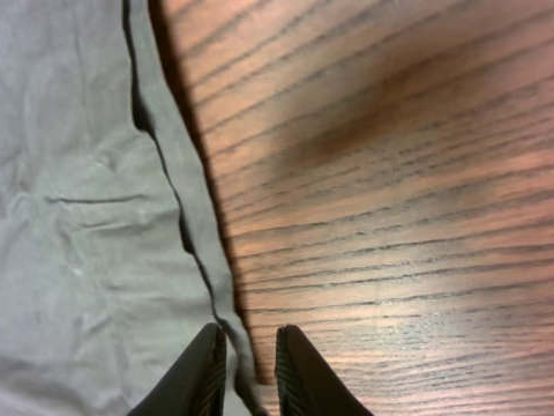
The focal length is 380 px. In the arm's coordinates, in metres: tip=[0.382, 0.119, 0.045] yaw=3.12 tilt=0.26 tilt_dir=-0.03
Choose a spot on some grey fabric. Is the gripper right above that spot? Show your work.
Grey fabric: at (51, 302)
Going straight down, the gripper lands at: (286, 242)
Gap right in the picture ≈ -0.122 m
Gap up in the picture ≈ -0.056 m
Picture right, in the arm's axes = (cos(yaw), sin(yaw)) = (cos(3.12), sin(3.12)) = (-1.000, 0.022)
Picture up, in the arm's axes = (-sin(yaw), cos(yaw)) = (-0.022, -1.000)
Move = gap right × picture right + gap up × picture up = -0.122 × (-1.000, 0.022) + (-0.056) × (-0.022, -1.000) = (0.123, 0.053) m
Goal = tip + move = (0.382, 0.119) + (0.123, 0.053) = (0.505, 0.172) m
Length of the move = √(0.123² + 0.053²) = 0.134 m
Lined up (within 0.02 m)? 0.134 ≥ 0.02, so no
